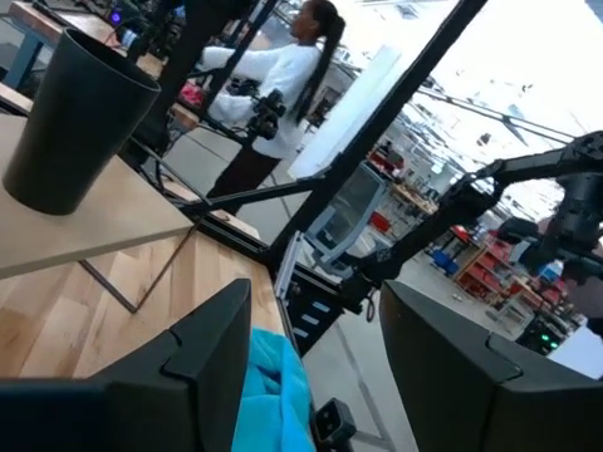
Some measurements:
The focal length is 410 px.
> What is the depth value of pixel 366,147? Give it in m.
roughly 0.820 m
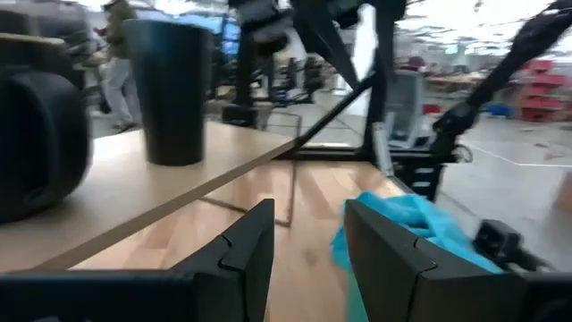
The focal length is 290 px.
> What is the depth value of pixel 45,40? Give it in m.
roughly 0.165 m
